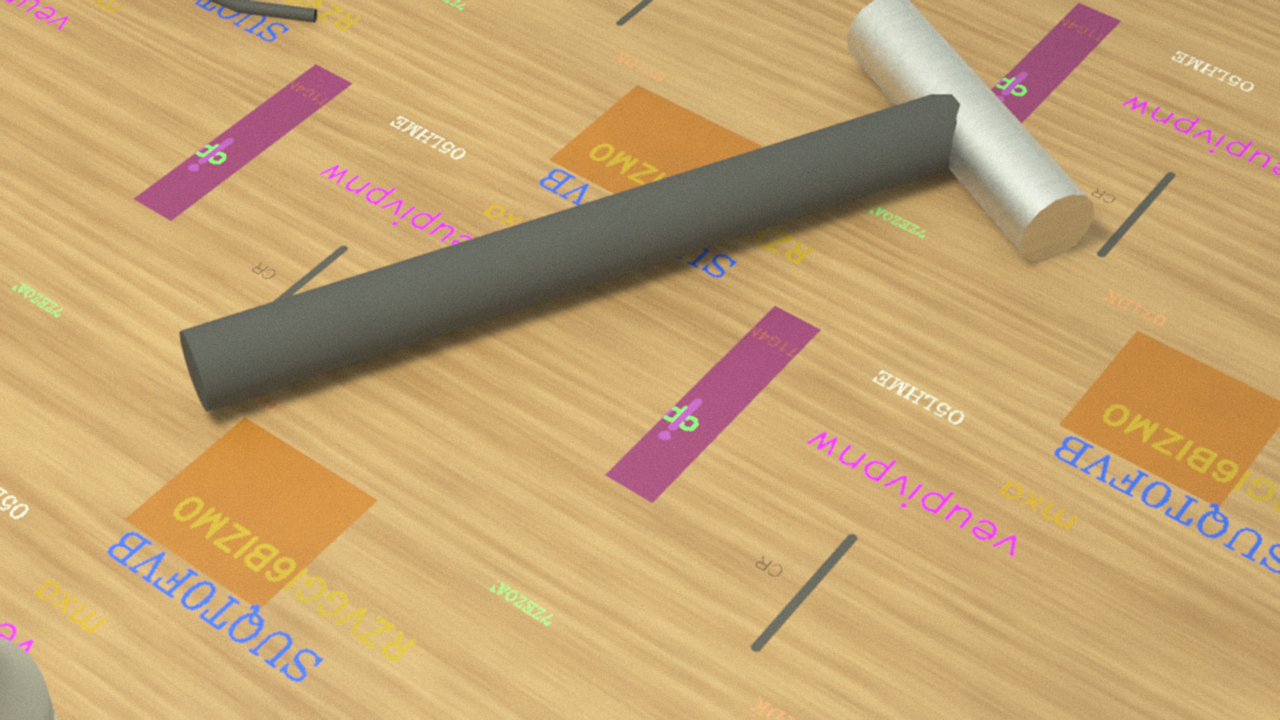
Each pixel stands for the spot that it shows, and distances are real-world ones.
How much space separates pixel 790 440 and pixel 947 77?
0.147 meters

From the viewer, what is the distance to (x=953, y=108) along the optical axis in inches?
27.76

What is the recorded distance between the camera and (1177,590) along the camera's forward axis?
60.5 cm

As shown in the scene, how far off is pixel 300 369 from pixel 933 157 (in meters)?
0.214

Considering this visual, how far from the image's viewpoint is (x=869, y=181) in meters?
0.697

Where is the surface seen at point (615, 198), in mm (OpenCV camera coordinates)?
(-8, -49, 674)

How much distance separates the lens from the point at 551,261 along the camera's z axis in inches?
26.02

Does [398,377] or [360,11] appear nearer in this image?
[398,377]

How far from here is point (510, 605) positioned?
23.58 inches

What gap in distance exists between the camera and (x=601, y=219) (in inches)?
26.28

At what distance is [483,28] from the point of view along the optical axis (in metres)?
0.770

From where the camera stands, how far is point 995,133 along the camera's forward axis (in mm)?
695

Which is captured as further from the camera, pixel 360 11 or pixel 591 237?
pixel 360 11

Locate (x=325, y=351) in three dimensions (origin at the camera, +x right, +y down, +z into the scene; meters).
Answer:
(-0.092, -0.002, 0.640)

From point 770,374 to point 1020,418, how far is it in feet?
0.246

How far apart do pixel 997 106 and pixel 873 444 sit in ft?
0.436
